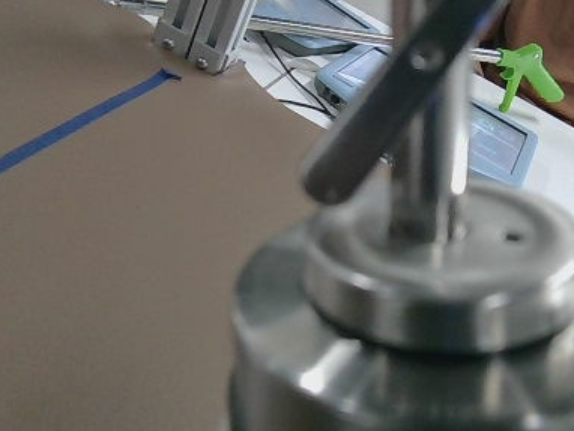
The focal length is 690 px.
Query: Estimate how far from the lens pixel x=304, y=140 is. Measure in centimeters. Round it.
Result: Maybe 57 cm.
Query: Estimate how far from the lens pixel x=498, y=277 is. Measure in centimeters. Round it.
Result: Maybe 12 cm.
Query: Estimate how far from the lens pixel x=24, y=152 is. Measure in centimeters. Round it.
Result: Maybe 43 cm.
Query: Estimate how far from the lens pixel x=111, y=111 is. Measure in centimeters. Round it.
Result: Maybe 49 cm.
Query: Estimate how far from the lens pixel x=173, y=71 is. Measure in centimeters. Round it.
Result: Maybe 56 cm.
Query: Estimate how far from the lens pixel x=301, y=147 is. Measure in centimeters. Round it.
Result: Maybe 56 cm.
